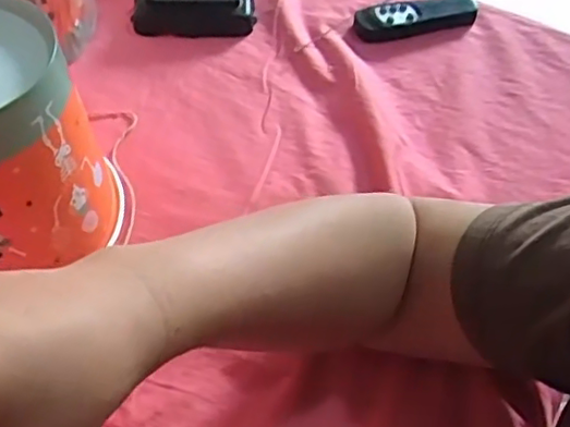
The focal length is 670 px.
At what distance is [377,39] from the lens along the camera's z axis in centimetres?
60.4

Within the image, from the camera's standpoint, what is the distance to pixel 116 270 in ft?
0.757

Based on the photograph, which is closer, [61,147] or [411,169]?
[61,147]

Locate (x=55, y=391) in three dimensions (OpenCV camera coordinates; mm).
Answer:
(-65, 50, 191)

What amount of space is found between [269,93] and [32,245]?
239 mm

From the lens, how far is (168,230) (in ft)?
1.508

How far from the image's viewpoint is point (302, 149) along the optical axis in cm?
50.2

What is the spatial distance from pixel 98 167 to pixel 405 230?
0.655 ft

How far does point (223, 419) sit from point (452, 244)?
159 millimetres

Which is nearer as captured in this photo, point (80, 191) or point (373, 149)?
point (80, 191)

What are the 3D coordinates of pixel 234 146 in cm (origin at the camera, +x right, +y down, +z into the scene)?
(-3.8, -5.1, 50.6)

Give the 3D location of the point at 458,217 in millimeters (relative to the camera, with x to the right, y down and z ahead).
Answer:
(96, 2, 374)

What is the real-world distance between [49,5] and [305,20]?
225mm

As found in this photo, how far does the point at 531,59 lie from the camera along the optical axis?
23.86 inches

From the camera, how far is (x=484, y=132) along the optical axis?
53.6cm

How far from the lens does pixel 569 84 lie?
587 millimetres

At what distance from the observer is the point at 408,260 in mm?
348

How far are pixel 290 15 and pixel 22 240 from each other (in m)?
0.342

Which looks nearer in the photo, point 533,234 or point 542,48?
point 533,234

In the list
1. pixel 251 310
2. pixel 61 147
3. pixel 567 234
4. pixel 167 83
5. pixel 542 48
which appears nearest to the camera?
pixel 251 310

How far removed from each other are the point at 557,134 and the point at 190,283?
0.398 meters

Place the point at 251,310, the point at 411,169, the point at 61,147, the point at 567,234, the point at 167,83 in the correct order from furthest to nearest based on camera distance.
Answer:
1. the point at 167,83
2. the point at 411,169
3. the point at 61,147
4. the point at 567,234
5. the point at 251,310

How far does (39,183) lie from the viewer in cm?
37.3
